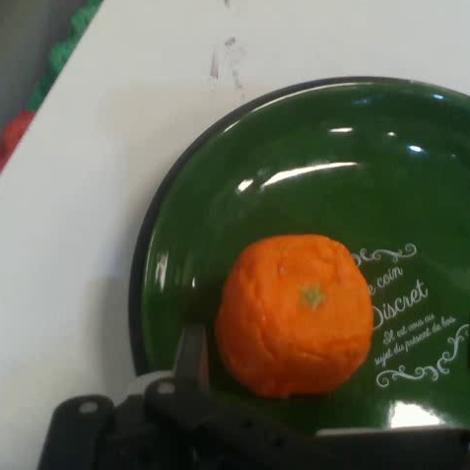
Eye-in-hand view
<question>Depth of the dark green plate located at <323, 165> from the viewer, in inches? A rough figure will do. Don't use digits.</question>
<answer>twelve inches</answer>
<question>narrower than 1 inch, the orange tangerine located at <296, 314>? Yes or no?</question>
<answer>no</answer>
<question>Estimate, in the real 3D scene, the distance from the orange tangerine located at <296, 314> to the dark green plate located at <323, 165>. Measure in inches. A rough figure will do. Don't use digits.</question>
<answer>four inches</answer>
